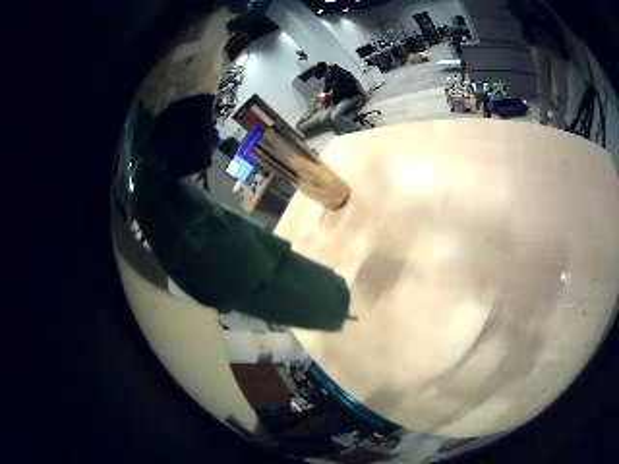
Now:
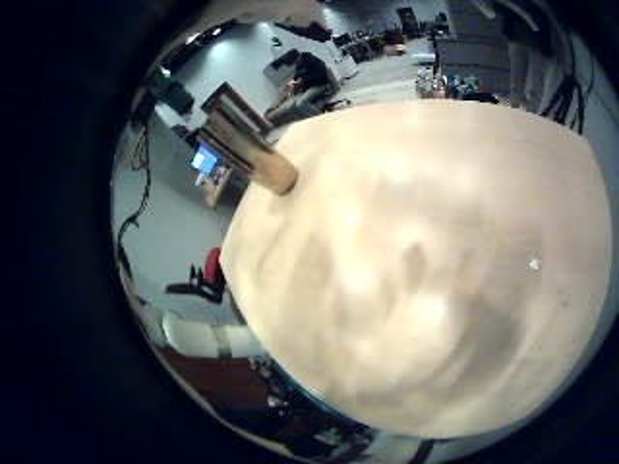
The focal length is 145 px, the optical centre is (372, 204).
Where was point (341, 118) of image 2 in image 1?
[386, 137]
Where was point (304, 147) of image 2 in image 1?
[352, 164]
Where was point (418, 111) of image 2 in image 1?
[463, 132]
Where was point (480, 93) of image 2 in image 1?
[509, 99]
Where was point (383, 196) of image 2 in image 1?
[440, 218]
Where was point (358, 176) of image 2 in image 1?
[414, 198]
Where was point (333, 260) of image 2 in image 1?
[393, 275]
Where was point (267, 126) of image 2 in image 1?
[300, 137]
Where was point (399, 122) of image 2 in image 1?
[447, 144]
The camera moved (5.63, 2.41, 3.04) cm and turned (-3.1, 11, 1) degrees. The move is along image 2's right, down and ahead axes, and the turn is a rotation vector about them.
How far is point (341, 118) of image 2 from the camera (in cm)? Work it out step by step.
In image 1: (386, 137)
Lens distortion: too large to triangulate
Estimated depth ≈ 42.9 cm
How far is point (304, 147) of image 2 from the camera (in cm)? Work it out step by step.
In image 1: (352, 164)
Lens distortion: too large to triangulate
Estimated depth ≈ 42.7 cm
